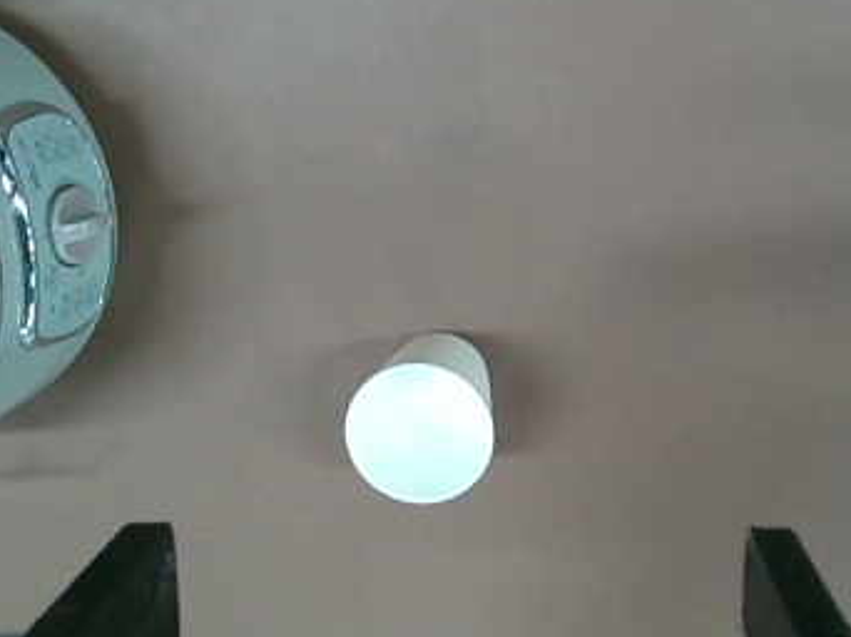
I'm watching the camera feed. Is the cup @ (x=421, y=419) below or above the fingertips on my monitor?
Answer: Above.
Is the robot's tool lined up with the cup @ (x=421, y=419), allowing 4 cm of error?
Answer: No.
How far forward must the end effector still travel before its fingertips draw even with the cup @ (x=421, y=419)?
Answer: Roughly 12.7 in.
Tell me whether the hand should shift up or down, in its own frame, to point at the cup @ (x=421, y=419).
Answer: Down.
